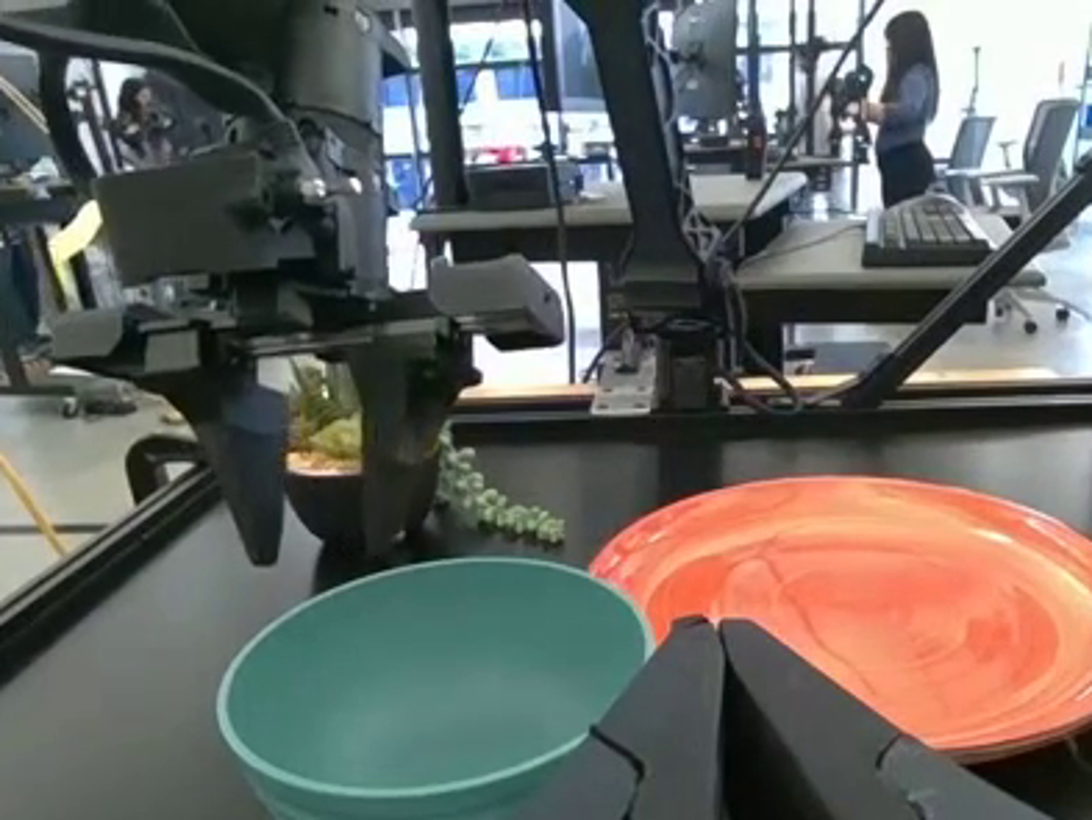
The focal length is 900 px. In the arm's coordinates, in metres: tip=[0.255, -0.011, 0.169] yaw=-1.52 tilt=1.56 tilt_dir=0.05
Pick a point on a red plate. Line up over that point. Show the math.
Red plate: at (912, 601)
Spot straight below the gripper: below the image
Gap right in the image ≈ 0.121 m
Gap up in the image ≈ 0.319 m
Image right, in the arm's axes = (cos(yaw), sin(yaw)) = (cos(-1.52), sin(-1.52)) = (0.051, -0.999)
Image up, in the arm's axes = (-sin(yaw), cos(yaw)) = (0.999, 0.051)
Move = gap right * image right + gap up * image up = 0.121 * (0.051, -0.999) + 0.319 * (0.999, 0.051) = (0.325, -0.105) m
Goal = tip + move = (0.255, -0.011) + (0.325, -0.105) = (0.580, -0.116) m
Length of the move = sqrt(0.325^2 + (-0.105)^2) = 0.342 m
Lined up before the move (within 0.02 m)? 0.342 >= 0.02, so no
